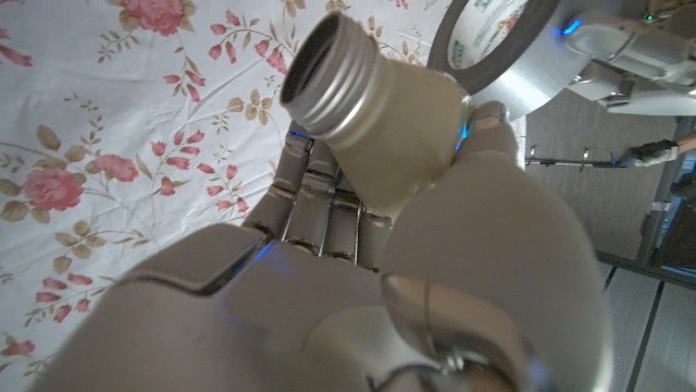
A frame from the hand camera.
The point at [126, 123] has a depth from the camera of 30.4 cm.
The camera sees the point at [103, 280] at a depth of 32.3 cm.
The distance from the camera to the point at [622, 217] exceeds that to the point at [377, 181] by 185.5 cm.
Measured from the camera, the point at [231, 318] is 5.3 cm away.
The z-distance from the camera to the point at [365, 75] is 7.9 cm.
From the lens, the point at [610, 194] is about 192.3 cm away.
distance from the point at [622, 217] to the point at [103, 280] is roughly 305.6 cm
